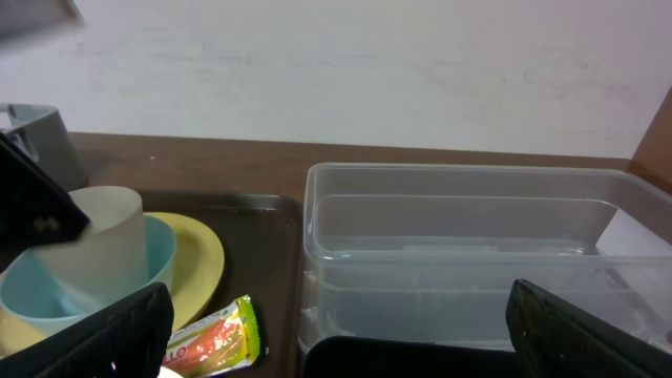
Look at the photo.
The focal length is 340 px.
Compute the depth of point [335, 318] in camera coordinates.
26.3 cm
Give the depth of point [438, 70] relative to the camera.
55.0 cm
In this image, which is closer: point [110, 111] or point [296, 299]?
point [296, 299]
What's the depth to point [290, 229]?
39.0 cm
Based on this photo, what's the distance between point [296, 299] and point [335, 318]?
4.3 cm
